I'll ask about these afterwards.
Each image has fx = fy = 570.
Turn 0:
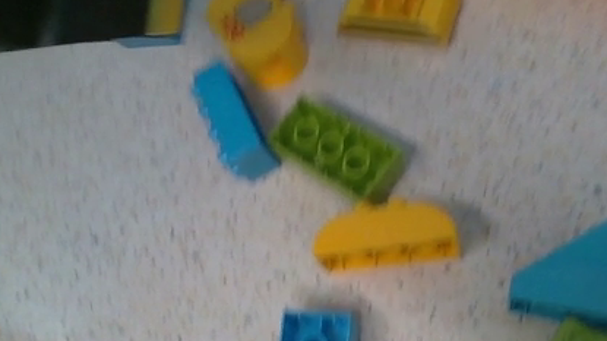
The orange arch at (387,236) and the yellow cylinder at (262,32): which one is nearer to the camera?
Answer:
orange arch
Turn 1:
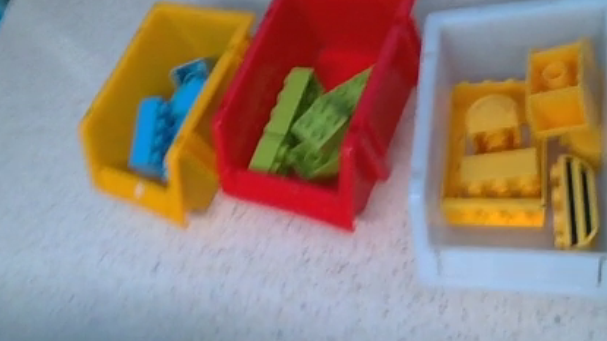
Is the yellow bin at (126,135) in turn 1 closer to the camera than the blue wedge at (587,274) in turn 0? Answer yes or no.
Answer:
No.
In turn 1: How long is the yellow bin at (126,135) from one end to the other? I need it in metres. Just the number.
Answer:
0.183
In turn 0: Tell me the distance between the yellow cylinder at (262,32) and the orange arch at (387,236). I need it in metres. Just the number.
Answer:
0.136
